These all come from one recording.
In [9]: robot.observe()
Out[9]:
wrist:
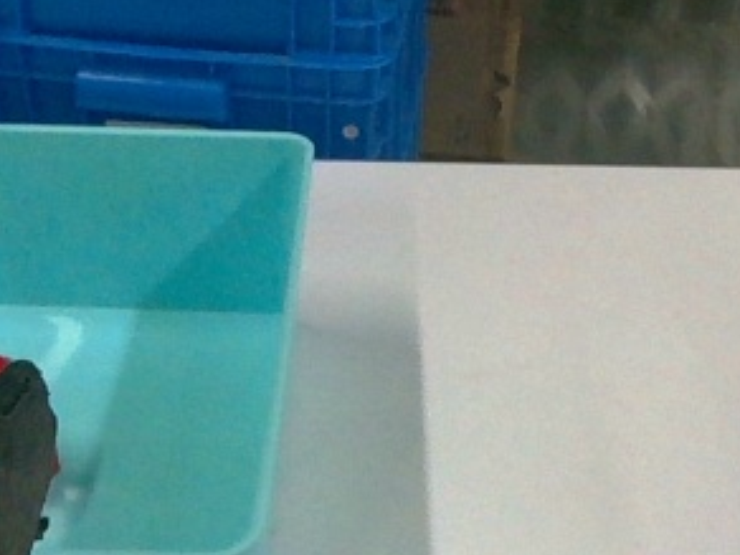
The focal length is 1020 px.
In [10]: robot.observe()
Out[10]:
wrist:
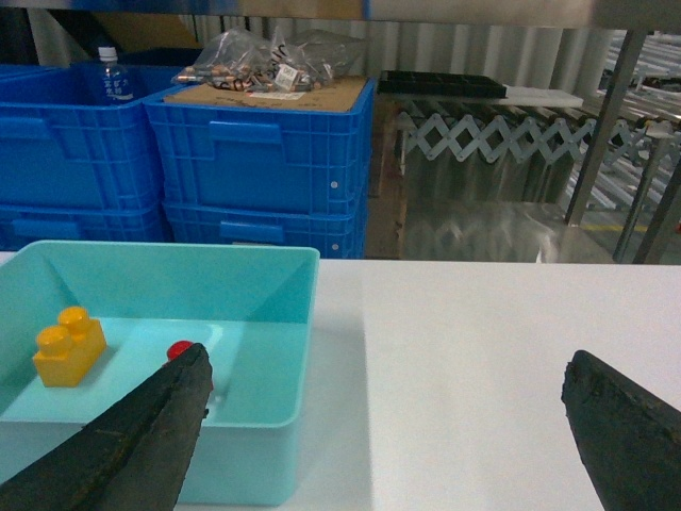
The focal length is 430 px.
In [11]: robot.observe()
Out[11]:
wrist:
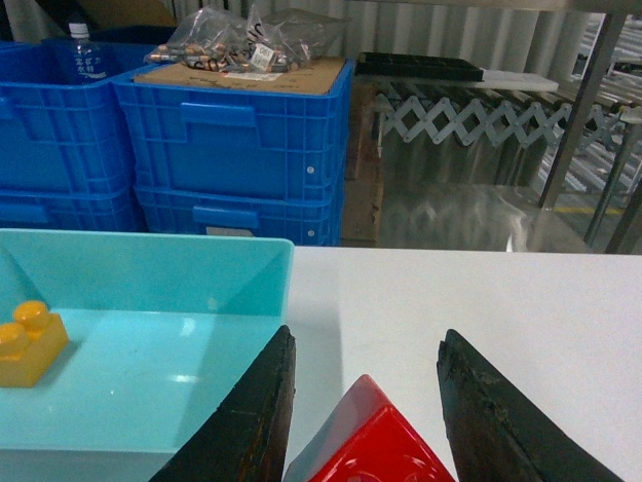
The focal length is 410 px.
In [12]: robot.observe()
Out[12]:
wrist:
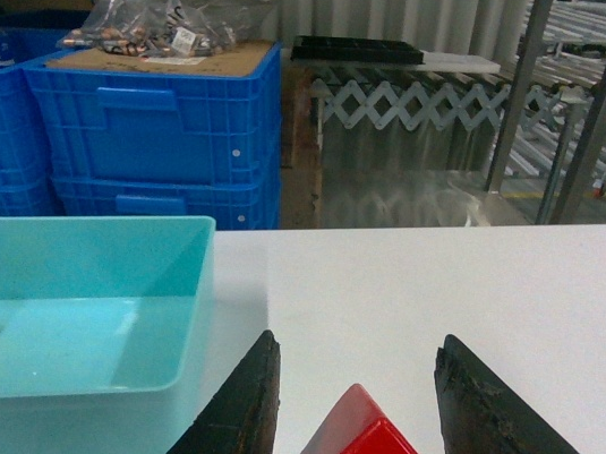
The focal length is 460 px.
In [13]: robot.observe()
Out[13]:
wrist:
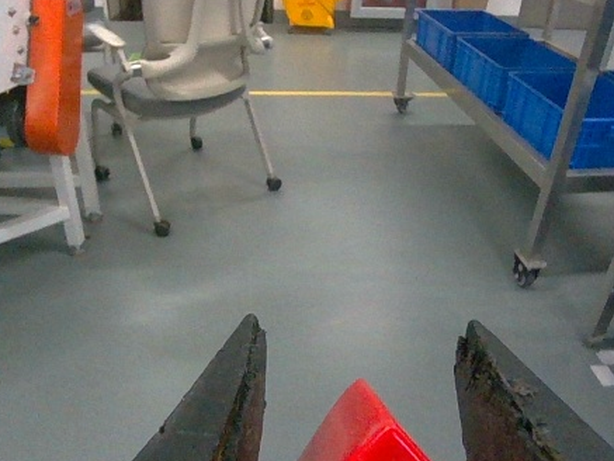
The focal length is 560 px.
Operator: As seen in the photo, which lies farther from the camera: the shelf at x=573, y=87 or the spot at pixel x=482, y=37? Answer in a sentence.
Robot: The spot at pixel x=482, y=37 is the farther one.
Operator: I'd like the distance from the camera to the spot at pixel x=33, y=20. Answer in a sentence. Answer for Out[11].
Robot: The depth is 1.334 m.
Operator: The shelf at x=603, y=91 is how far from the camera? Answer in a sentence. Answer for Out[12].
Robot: It's roughly 0.977 m from the lens.
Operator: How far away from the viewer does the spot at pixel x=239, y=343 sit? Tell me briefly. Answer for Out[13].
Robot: 0.088 m, roughly.
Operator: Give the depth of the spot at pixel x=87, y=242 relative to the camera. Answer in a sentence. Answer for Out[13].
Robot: The camera is 1.873 m from the spot at pixel x=87, y=242.
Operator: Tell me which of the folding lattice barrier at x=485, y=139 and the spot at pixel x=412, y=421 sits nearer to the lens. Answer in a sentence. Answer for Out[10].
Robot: The spot at pixel x=412, y=421 is the nearer one.
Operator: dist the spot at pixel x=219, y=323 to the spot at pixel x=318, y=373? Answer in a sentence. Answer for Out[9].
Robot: It's about 0.058 m.
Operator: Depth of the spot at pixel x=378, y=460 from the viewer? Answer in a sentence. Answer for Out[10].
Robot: The camera is 0.360 m from the spot at pixel x=378, y=460.
